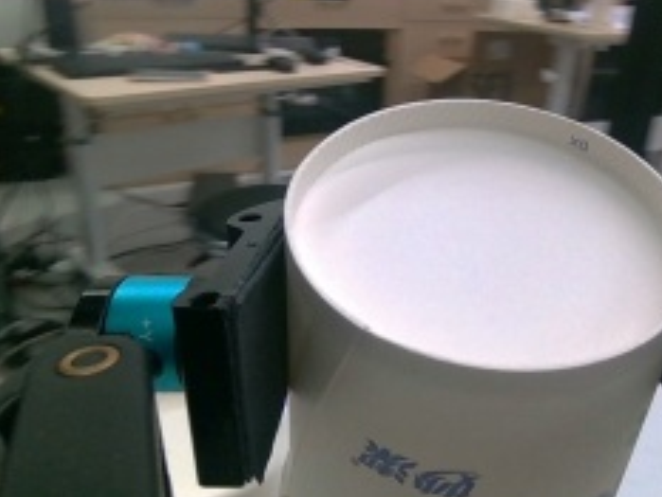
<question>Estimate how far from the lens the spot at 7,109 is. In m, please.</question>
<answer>2.5m.</answer>
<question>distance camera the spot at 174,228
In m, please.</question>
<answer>2.3m.</answer>
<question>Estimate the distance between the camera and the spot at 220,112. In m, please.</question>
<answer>2.0m.</answer>
